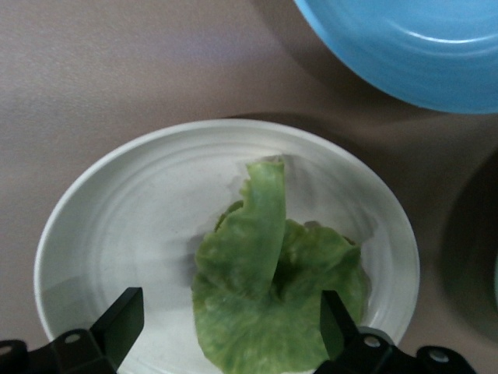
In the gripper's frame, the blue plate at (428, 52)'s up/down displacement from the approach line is 12 centimeters up.
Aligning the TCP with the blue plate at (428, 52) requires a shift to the right.
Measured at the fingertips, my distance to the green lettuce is 3 centimeters.
